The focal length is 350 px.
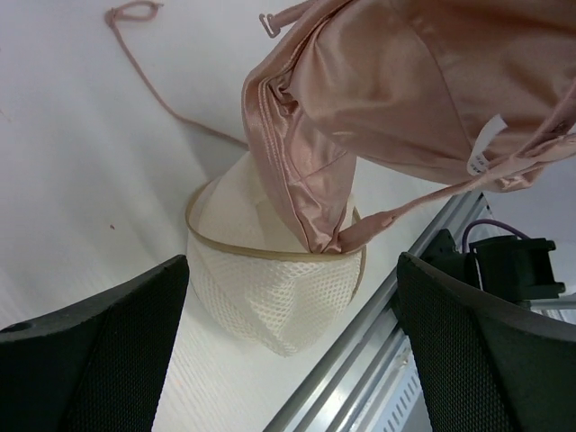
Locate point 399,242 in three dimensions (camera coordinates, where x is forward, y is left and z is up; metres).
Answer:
(0.487, -0.147, -0.034)

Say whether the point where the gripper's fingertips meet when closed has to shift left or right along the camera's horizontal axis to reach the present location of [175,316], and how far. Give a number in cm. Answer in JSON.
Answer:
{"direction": "left", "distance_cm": 4.3}

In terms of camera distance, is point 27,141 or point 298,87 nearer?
point 298,87

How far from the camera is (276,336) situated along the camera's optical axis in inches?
10.04

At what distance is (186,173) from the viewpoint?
30.2 centimetres

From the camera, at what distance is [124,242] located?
0.26m

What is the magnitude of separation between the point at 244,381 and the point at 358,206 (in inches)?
9.75

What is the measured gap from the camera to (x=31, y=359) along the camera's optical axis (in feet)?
0.20

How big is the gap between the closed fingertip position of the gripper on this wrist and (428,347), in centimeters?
6.3

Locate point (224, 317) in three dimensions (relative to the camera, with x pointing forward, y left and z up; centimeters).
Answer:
(26.7, 5.2, -7.5)

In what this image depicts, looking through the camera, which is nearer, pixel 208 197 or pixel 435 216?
pixel 208 197

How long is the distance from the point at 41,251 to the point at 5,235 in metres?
0.02

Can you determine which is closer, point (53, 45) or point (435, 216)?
point (53, 45)

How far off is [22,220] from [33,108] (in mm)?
78

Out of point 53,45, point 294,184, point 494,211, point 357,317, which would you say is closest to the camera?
point 294,184

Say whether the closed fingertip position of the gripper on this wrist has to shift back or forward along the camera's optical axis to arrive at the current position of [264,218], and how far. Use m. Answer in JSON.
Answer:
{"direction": "forward", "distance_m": 0.117}

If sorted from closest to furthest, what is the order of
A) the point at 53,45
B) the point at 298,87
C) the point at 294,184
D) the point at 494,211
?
the point at 298,87, the point at 294,184, the point at 53,45, the point at 494,211

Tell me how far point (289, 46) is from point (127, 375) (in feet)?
0.46

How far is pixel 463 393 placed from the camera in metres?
0.09

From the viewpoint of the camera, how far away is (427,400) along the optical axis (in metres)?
0.12

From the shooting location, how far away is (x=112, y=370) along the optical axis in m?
0.09

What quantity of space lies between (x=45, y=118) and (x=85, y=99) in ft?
0.11

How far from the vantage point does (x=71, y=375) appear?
2.86 inches

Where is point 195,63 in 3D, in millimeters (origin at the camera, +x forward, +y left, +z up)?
(333, 92, 146)

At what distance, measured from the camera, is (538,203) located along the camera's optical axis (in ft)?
2.18

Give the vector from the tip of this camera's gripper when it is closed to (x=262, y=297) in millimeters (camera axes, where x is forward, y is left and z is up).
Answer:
(94, 19, -37)

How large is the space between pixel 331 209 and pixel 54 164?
0.19m
